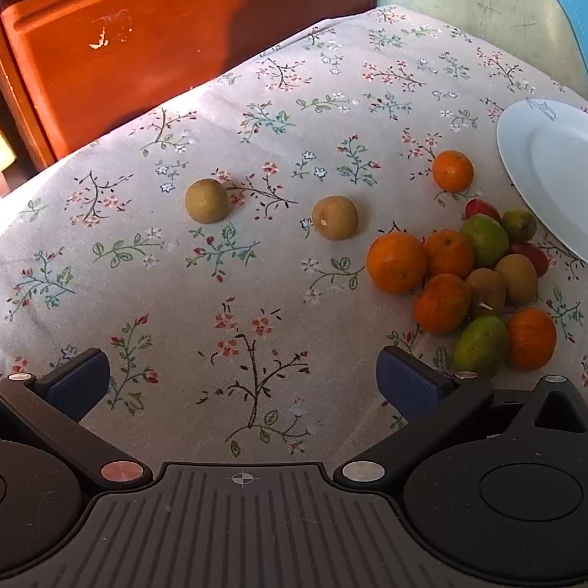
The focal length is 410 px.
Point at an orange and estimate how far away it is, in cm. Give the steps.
Position in the image: (397, 257)
Endpoints: (383, 289), (410, 235)
Apparent span = √((410 − 383)² + (289 − 235)²) = 60 px
Actual span ≈ 3.2 cm
Distance from the camera = focal length × actual span ÷ apparent span = 410 × 3.2 ÷ 60 = 21.9 cm
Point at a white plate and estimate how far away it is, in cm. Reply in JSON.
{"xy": [578, 173], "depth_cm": 26.2}
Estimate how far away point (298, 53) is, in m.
0.37
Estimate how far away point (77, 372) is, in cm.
11.5
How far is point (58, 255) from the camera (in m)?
0.25
